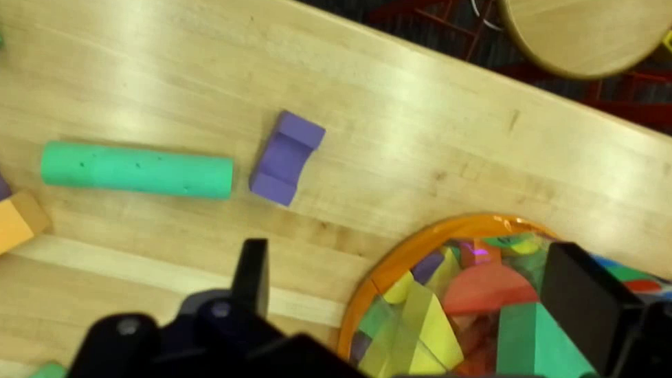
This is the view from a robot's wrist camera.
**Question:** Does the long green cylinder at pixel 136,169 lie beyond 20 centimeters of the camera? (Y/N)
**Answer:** Y

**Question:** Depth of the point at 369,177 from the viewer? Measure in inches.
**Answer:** 19 inches

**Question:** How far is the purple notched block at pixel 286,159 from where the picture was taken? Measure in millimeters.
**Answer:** 440 millimeters

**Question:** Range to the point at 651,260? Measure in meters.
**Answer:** 0.57 meters

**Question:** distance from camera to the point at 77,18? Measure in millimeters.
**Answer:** 414 millimeters

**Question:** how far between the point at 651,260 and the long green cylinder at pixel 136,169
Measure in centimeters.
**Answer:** 54 centimeters

